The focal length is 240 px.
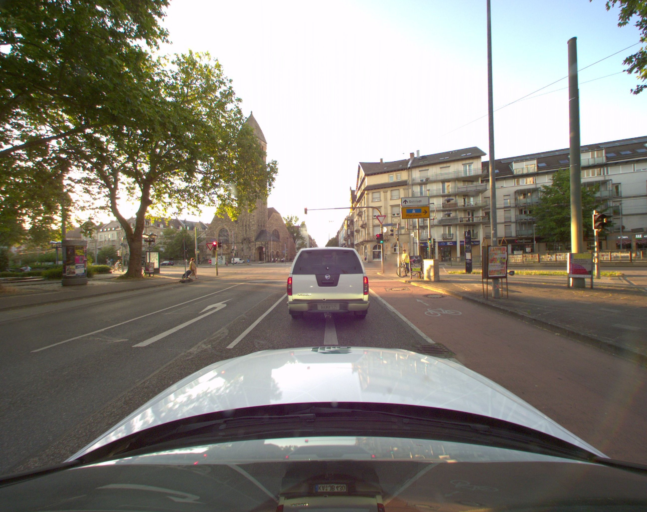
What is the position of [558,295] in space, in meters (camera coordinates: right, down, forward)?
(6.88, 1.21, 7.23)

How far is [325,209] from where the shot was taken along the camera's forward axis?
21567mm

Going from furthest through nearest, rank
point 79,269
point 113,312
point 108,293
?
point 79,269 > point 108,293 > point 113,312

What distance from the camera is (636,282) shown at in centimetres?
1048

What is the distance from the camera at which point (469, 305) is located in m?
6.75

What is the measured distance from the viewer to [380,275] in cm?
1756

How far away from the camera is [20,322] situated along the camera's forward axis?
685 cm

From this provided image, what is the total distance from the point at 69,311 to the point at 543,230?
53684 millimetres

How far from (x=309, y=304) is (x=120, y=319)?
5348mm

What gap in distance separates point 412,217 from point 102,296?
1591cm

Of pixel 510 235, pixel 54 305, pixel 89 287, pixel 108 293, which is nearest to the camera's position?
pixel 54 305

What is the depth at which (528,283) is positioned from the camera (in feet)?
31.4

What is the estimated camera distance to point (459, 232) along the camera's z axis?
4474cm

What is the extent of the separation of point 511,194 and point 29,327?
191 feet

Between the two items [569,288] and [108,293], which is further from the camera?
[108,293]

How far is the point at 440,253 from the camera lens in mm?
49401

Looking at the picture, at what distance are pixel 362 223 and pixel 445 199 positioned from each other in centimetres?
1698

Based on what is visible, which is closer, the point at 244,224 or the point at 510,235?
the point at 510,235

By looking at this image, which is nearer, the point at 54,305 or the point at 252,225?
the point at 54,305

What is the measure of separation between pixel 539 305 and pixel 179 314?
9445mm

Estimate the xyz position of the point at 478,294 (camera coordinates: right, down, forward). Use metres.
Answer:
(4.66, 1.23, 7.49)

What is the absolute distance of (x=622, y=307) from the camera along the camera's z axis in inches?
220

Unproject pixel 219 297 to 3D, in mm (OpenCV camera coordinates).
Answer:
(-4224, 1640, 9387)
